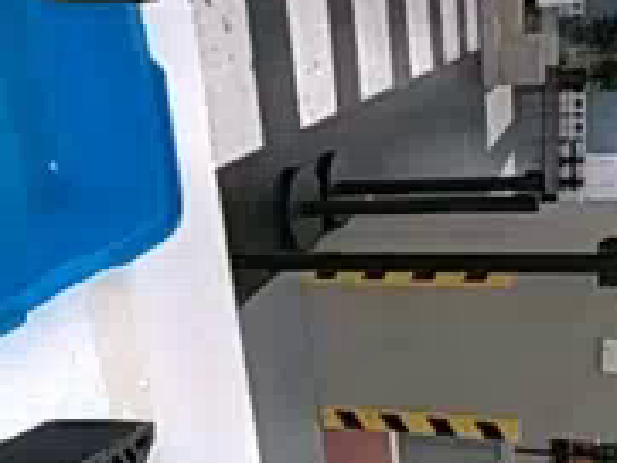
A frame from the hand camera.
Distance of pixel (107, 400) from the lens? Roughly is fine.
About 2ft from the camera.

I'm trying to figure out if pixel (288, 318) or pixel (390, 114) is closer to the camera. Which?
Pixel (288, 318) is nearer the lens.

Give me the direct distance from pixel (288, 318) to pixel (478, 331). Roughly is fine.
They're about 2ft apart.

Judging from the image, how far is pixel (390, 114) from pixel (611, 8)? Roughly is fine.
Straight line: 30ft.

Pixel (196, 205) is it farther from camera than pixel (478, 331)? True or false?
False.

